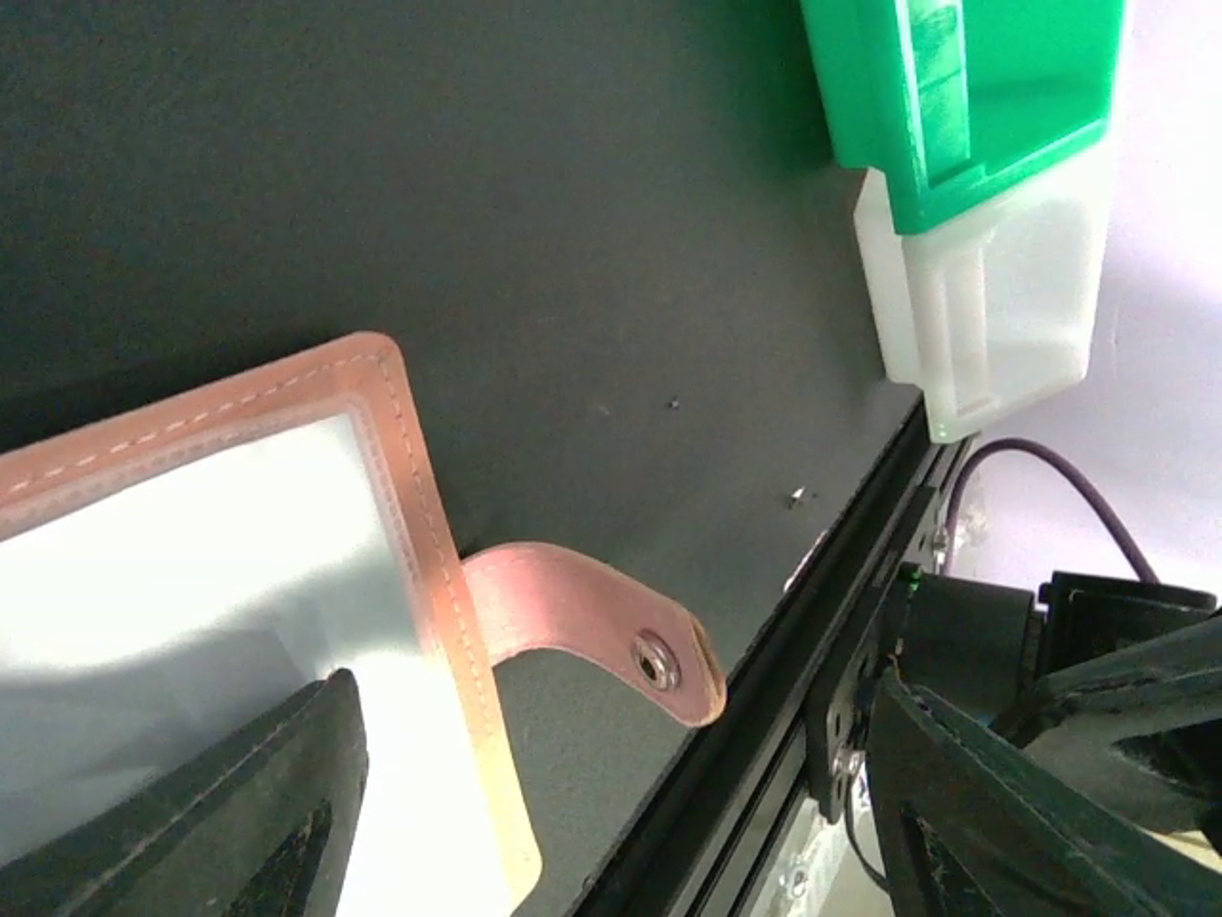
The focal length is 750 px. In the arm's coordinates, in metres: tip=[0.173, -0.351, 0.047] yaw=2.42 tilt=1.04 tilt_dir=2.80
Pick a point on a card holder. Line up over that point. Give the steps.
Card holder: at (411, 497)
Spot straight below the gripper: (413, 660)
Gap right in the image: about -0.002 m
Gap up in the image: about 0.026 m
Image right, in the arm's axes = (cos(yaw), sin(yaw)) = (cos(2.42), sin(2.42)) = (-0.751, 0.661)
Image up, in the arm's axes = (-sin(yaw), cos(yaw)) = (-0.661, -0.751)
Move = gap right * image right + gap up * image up = -0.002 * (-0.751, 0.661) + 0.026 * (-0.661, -0.751) = (-0.016, -0.021) m
Goal = tip + move = (0.173, -0.351) + (-0.016, -0.021) = (0.157, -0.372) m
Distance to move = sqrt((-0.016)^2 + (-0.021)^2) = 0.026 m
Lined up already (within 0.02 m)? 0.026 >= 0.02, so no
